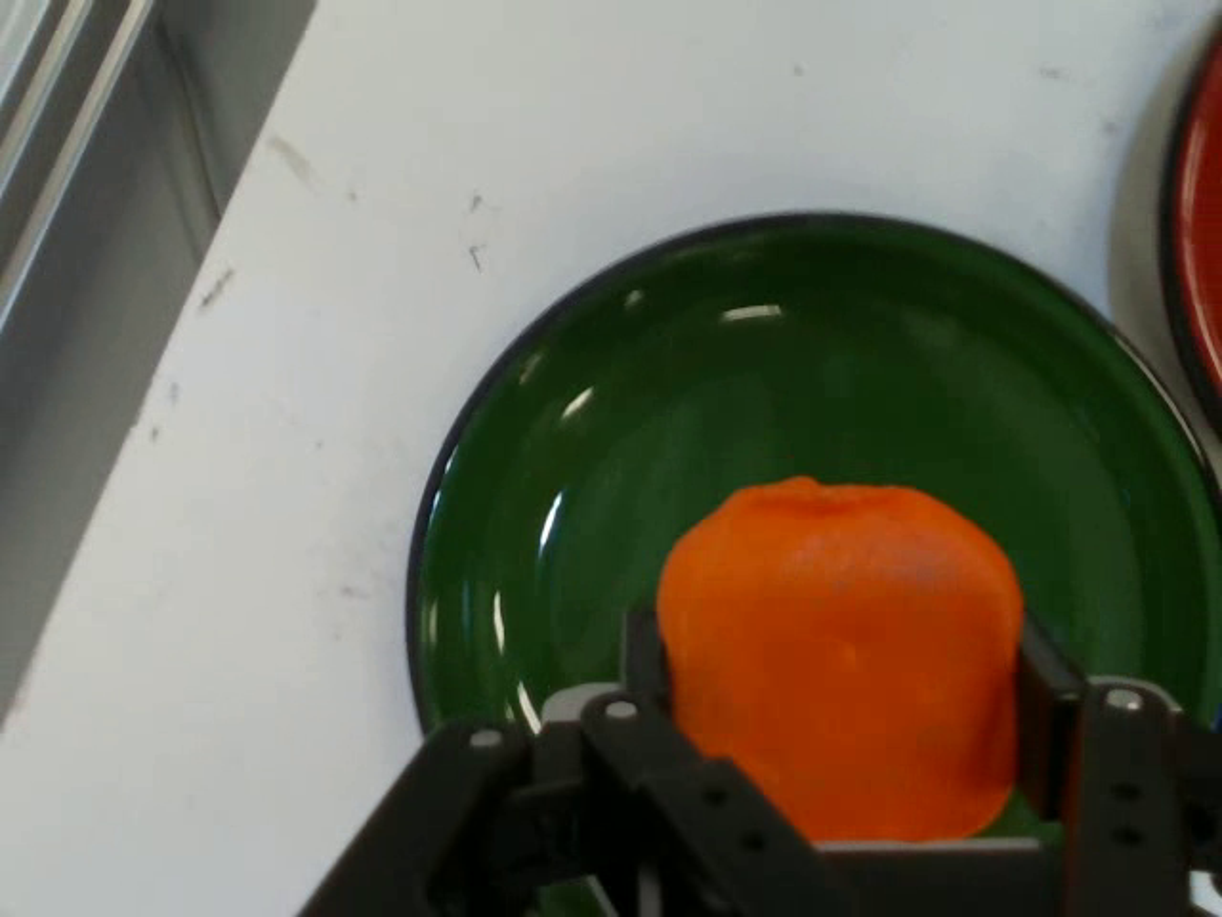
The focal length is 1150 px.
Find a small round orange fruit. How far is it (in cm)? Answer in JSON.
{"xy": [841, 648], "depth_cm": 16.4}
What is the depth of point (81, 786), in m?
0.388
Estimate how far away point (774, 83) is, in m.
0.375
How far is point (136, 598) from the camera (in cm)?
39.6
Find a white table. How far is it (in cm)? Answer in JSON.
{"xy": [382, 230], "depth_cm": 39.8}
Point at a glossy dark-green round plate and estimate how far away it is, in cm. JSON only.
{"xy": [573, 478], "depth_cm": 35.5}
